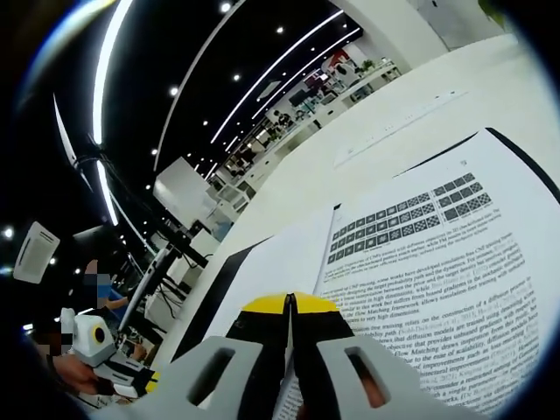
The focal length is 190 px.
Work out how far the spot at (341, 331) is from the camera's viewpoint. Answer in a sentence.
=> The spot at (341, 331) sits 6.5 cm from the camera.
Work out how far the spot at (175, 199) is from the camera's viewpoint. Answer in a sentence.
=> The spot at (175, 199) sits 388.8 cm from the camera.
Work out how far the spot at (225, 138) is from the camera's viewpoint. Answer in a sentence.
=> The spot at (225, 138) sits 512.8 cm from the camera.
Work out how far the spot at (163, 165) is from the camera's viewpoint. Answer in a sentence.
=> The spot at (163, 165) sits 397.6 cm from the camera.
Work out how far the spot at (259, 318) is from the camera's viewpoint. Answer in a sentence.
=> The spot at (259, 318) sits 7.5 cm from the camera.
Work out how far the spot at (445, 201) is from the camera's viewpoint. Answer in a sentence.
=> The spot at (445, 201) sits 9.0 cm from the camera.
